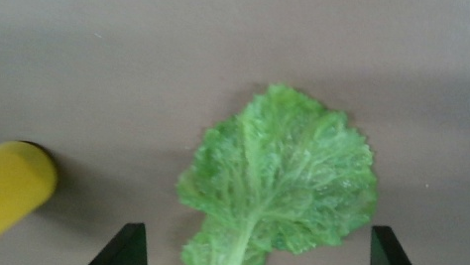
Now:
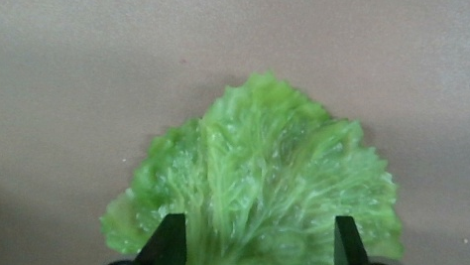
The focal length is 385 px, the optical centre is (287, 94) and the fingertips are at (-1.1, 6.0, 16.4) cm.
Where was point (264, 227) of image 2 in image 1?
[284, 186]
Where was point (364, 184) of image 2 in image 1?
[350, 153]
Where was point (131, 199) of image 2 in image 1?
[193, 172]
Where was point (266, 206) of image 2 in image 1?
[285, 172]
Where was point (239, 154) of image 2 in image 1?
[265, 138]
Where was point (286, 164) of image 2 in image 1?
[296, 143]
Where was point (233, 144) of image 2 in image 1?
[261, 132]
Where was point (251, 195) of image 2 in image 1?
[274, 165]
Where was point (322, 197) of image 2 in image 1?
[322, 163]
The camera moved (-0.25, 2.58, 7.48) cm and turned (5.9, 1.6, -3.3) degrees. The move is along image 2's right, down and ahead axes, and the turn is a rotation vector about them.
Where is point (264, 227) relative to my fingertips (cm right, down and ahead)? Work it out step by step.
In image 1: (284, 186)
Lens distortion: small
With the camera's turn undone = (284, 186) rotated by (-5.9, -1.6, 3.3) degrees = (266, 229)
Parallax in x = 266 − 264 = 2 px, too small to triangulate
Depth by eye ≈ 15.6 cm
Right of the camera = (x − centre x) × depth / focal length = (264 − 287) × 15.6 / 385 = -0.9 cm
Down from the camera = (y − centre y) × depth / focal length = (227 − 94) × 15.6 / 385 = 5.4 cm
Offset = (right, down, depth) − fingertips = (-0.9, 5.4, 15.6) − (-1.1, 6.0, 16.4) = (0.2, -0.6, -0.8) cm
Between the fingers? yes
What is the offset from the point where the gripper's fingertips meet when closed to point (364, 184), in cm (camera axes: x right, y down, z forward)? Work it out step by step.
In image 1: (350, 153)
Lens distortion: small
With the camera's turn undone = (350, 153) rotated by (-5.9, -1.6, 3.3) degrees = (336, 197)
Parallax in x = 336 − 364 = -28 px
Pixels from centre = 336 − 287 = 49 px
Depth = (focal length × move right − pixels from centre × move ahead) / parallax = (385 × (-0.25) − 49 × 7.48) / (-28) = (-96.25 − 366.52) / (-28) = -462.77 / (-28) = 16.5 cm
Right of the camera = (x − centre x) × depth / focal length = (364 − 287) × 16.5 / 385 = 3.3 cm
Down from the camera = (y − centre y) × depth / focal length = (184 − 94) × 16.5 / 385 = 3.9 cm
Offset = (right, down, depth) − fingertips = (3.3, 3.9, 16.5) − (-1.1, 6.0, 16.4) = (4.4, -2.1, 0.1) cm
Between the fingers? no
